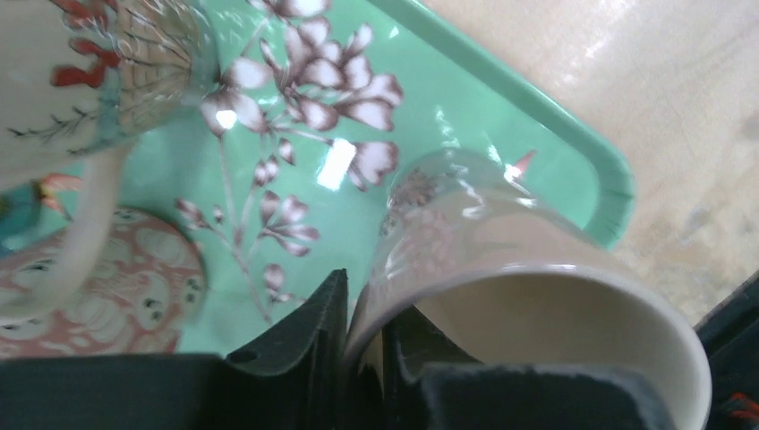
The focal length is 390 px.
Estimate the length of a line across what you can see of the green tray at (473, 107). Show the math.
Actual size ≈ 23.8 cm
Edge pixels: (149, 212), (553, 101)
Size in pixels = sqrt((553 - 149)^2 + (212 - 101)^2) = 419 px
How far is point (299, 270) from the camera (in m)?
0.24
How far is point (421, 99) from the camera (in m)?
0.20
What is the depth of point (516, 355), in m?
0.15
